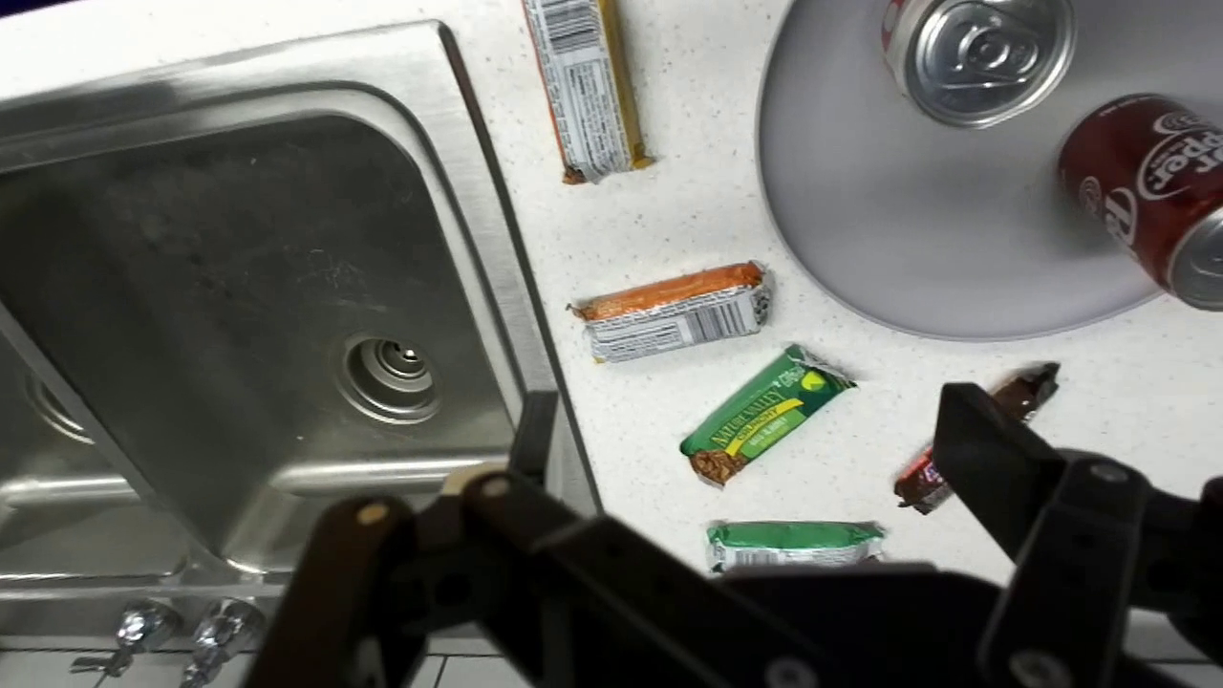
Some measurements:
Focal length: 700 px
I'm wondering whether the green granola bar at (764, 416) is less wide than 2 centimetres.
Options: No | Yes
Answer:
No
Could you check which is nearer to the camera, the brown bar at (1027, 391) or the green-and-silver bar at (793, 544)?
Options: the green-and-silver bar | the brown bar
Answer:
the brown bar
